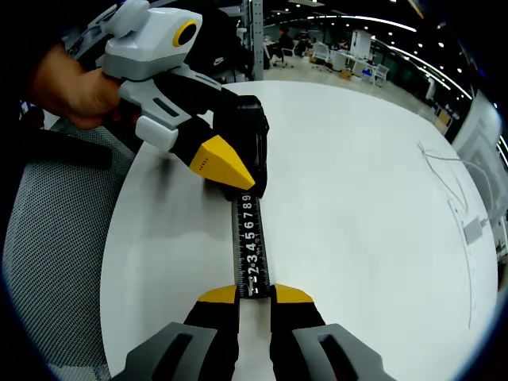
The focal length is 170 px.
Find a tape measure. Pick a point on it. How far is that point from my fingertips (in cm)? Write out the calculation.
Where the fingertips would meet: pixel (260, 278), depth ≈ 12.5 cm
Tape measure: pixel (251, 274), depth ≈ 11.0 cm
Ahead = object depth - fingertip depth = 11.0 - 12.5 = -1.5 cm
Right of the fingertips ≈ -0.7 cm
Down from the fingertips ≈ -1.1 cm
Straight-line distance = sqrt(ahead^2 + right^2 + down^2) = sqrt((-1.5)^2 + (-0.7)^2 + (-1.1)^2) = 2.0 cm
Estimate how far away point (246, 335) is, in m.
0.10
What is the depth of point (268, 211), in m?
0.16
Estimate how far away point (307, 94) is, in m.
0.32
